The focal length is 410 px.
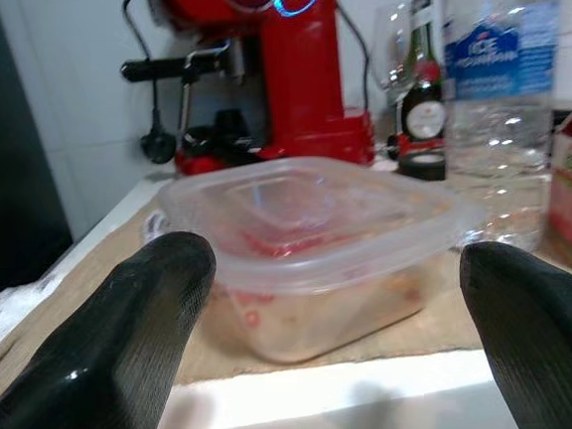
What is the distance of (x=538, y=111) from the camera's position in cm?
22.5

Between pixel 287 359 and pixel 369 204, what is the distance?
0.319 feet

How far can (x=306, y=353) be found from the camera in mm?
179

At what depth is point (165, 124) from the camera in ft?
1.96

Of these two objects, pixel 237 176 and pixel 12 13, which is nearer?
pixel 237 176

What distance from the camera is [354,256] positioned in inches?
6.31

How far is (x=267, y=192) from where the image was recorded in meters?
0.27

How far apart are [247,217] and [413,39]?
470 mm

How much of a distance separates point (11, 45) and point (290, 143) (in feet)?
1.48

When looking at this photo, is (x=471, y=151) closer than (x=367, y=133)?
Yes

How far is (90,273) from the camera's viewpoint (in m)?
0.29

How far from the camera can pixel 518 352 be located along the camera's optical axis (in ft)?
0.25

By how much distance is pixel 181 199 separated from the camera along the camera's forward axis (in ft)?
0.88

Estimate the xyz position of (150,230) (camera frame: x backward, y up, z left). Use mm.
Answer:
(-298, -12, 99)

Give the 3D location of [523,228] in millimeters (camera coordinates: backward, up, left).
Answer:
(-244, -9, -148)

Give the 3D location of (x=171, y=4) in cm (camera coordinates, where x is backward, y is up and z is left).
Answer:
(-45.7, 23.6, 12.9)

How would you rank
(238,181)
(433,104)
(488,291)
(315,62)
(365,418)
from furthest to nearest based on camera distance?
(433,104), (315,62), (238,181), (365,418), (488,291)

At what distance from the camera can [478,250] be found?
9.5 cm

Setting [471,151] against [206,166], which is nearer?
[471,151]

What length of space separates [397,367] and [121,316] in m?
0.15

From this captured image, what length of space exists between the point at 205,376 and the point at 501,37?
231mm

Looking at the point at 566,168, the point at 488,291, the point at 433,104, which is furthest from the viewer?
the point at 433,104

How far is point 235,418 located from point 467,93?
8.31 inches
